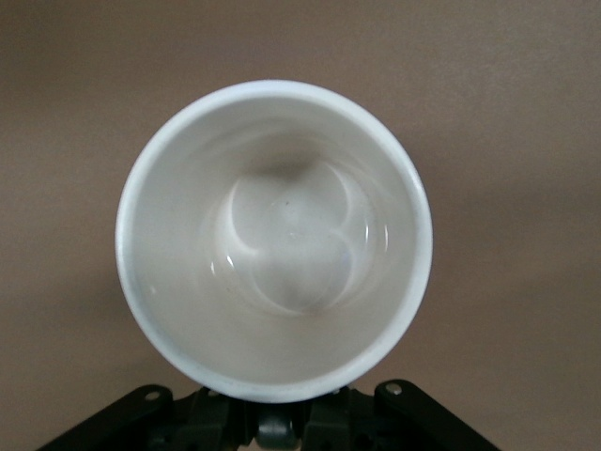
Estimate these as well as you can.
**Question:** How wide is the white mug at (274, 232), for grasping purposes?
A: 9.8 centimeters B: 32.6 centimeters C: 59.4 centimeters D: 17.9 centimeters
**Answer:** A: 9.8 centimeters

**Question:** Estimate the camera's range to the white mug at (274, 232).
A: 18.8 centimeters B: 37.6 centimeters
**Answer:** A: 18.8 centimeters

